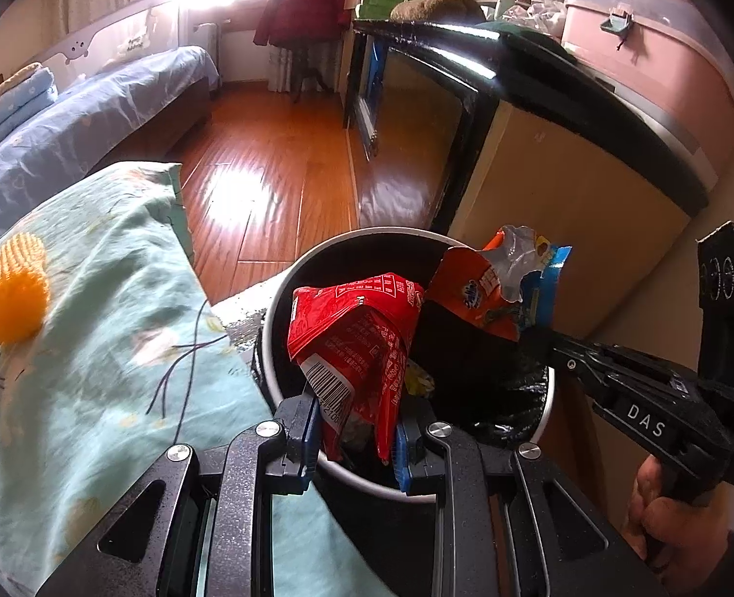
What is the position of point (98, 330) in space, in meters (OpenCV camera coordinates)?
(-0.158, 0.019, 0.124)

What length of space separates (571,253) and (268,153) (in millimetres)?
1297

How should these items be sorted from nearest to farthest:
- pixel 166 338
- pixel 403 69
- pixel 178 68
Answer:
pixel 166 338 < pixel 403 69 < pixel 178 68

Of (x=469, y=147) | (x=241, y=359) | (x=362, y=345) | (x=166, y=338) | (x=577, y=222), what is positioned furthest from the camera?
(x=577, y=222)

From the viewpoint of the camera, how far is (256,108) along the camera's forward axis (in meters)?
1.607

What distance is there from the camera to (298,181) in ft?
3.590

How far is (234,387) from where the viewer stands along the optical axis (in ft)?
0.438

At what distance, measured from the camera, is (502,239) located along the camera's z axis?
152mm

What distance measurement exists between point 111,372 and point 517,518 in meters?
0.181

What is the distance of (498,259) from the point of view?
15.1 centimetres

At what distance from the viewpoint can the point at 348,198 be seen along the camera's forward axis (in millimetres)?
1058

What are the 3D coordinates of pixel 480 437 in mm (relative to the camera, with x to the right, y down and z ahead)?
(84, 101, 193)

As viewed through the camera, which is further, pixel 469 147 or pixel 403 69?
pixel 403 69

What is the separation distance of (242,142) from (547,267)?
1.547 m

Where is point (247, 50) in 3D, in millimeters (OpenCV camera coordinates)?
(-919, -1985, 1636)

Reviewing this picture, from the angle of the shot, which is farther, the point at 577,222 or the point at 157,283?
the point at 577,222

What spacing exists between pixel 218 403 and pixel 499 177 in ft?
0.893

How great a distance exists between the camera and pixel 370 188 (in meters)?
0.655

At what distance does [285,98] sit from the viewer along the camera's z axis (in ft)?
5.824

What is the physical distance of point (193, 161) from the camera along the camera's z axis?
43.94 inches

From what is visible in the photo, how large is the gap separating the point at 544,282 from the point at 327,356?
0.125 meters

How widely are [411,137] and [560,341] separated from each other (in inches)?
12.94

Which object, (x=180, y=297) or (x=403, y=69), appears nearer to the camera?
(x=180, y=297)
